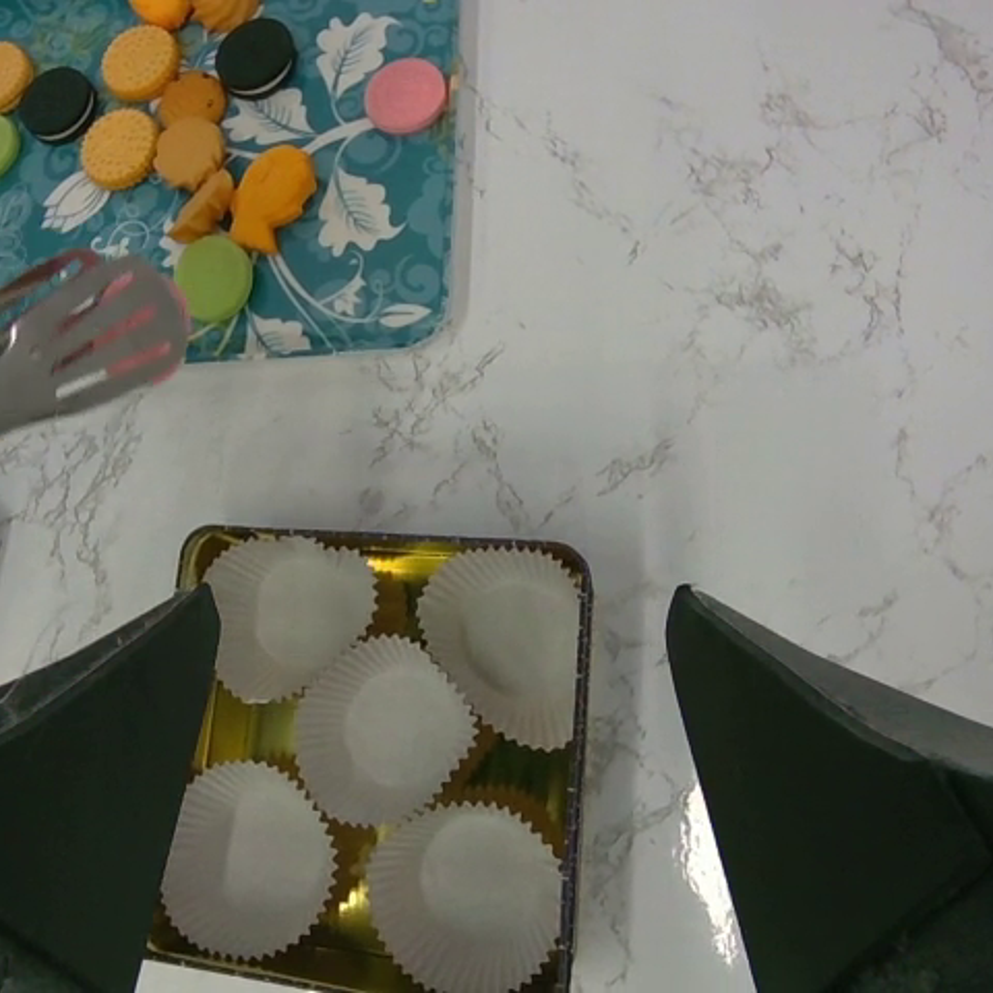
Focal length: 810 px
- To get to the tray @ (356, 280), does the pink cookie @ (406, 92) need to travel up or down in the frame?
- Down
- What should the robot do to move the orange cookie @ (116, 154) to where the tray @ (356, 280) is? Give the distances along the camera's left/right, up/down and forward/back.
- Right: 13.8 centimetres, down: 8.1 centimetres, back: 3.7 centimetres
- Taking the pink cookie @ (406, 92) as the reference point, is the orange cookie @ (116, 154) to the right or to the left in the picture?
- Left
